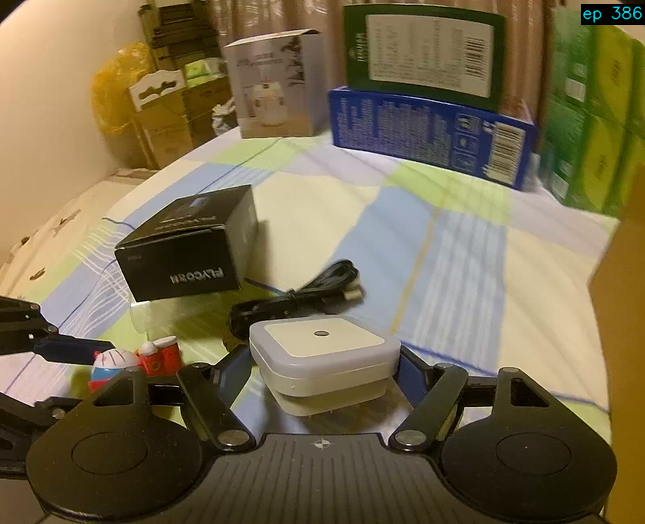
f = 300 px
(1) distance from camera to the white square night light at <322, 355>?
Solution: 10.6 centimetres
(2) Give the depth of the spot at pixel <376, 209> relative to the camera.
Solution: 29.2 centimetres
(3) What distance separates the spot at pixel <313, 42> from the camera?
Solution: 37.3 centimetres
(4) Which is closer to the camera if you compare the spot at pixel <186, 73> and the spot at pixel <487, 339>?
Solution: The spot at pixel <487, 339>
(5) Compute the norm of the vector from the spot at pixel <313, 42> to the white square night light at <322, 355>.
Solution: 48.5 centimetres
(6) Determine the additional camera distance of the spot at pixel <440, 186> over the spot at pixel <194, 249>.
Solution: 15.3 centimetres
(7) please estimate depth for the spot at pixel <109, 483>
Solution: 3.5 centimetres
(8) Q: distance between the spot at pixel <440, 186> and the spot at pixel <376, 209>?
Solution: 9.6 centimetres
